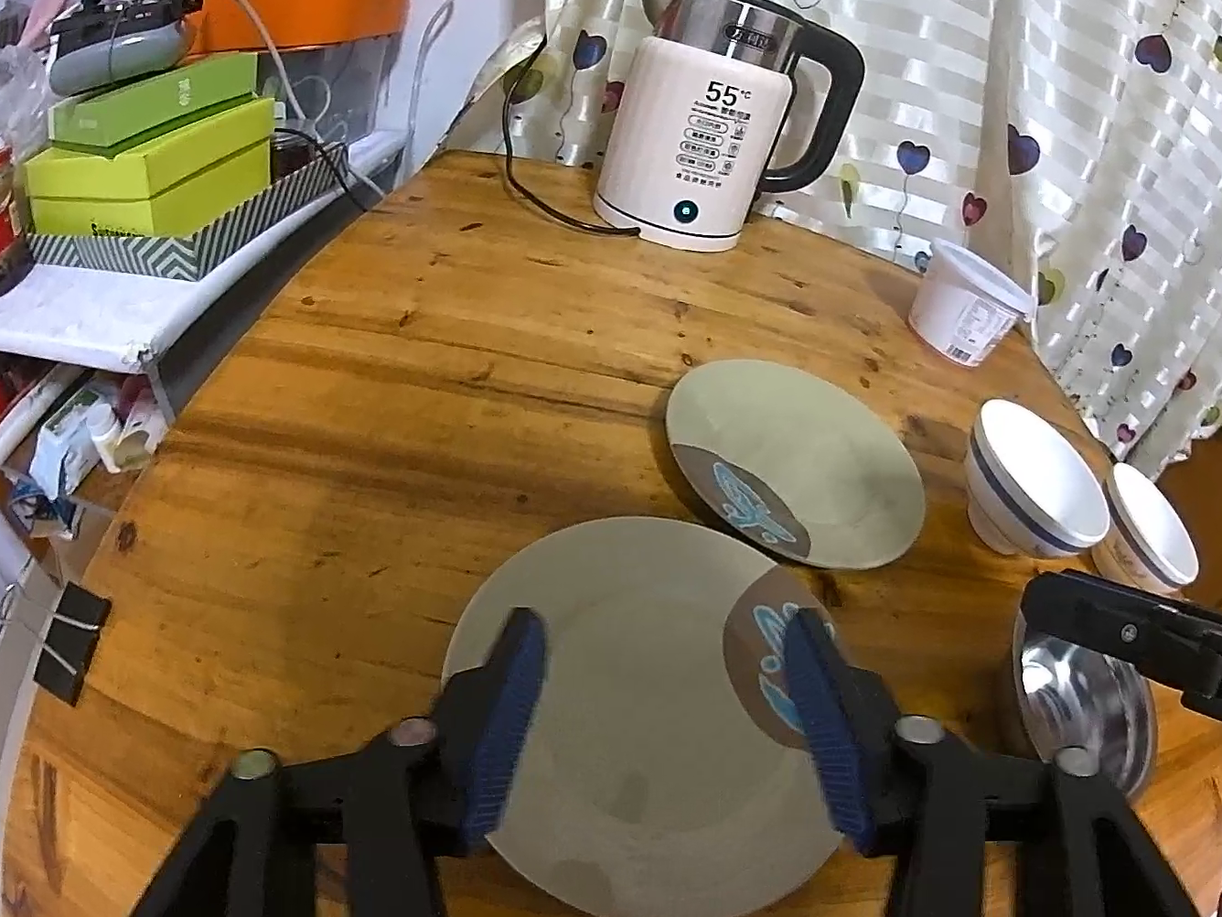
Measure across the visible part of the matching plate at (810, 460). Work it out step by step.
Physical span: about 14.9 cm
Edges: (672, 390), (917, 537)
Apparent span = sqrt((917 - 672)^2 + (537 - 390)^2) = 286 px
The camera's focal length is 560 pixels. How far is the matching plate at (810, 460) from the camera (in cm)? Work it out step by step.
Distance from the camera = focal length * physical span / apparent span = 560 * 14.9 / 286 = 29.2 cm
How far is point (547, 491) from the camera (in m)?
0.249
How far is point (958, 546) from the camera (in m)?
0.300
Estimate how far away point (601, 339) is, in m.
0.337
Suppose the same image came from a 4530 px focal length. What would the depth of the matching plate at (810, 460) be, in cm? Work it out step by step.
Distance from the camera = focal length * physical span / apparent span = 4530 * 14.9 / 286 = 236.0 cm
